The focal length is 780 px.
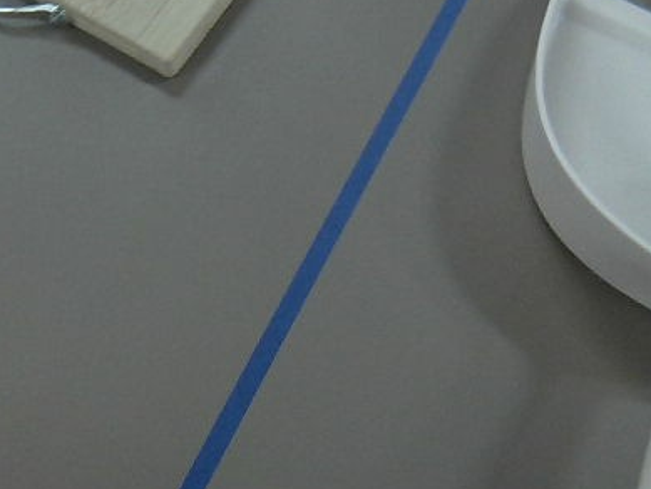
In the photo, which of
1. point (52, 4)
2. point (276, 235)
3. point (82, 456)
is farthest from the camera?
point (52, 4)

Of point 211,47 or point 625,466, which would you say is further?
point 211,47

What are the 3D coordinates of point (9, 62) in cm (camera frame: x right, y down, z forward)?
(-15.8, -9.1, 39.2)

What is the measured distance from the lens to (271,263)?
366 millimetres

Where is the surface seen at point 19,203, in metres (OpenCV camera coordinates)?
(-0.145, -0.019, 0.370)

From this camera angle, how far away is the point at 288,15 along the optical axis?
16.08 inches

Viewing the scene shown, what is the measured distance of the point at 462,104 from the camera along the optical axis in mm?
397

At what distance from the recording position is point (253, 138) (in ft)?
1.265

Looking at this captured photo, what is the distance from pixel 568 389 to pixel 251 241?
16.1 cm

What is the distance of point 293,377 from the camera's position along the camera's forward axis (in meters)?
0.350

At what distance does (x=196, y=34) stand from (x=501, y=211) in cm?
17.5

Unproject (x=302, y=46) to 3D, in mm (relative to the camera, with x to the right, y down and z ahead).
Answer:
(-12, -102, 403)

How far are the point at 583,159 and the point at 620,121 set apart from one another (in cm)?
3.0

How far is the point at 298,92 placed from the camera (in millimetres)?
395

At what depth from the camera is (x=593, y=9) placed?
0.411 m

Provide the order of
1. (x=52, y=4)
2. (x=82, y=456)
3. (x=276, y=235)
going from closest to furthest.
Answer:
(x=82, y=456)
(x=276, y=235)
(x=52, y=4)

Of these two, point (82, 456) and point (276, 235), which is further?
point (276, 235)

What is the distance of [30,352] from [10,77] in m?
0.140

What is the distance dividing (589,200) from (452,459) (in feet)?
0.415

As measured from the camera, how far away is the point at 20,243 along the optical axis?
0.364 metres

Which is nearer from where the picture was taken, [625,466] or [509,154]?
[625,466]

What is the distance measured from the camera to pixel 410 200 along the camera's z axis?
14.93 inches

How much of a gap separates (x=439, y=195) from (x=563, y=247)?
0.065 meters
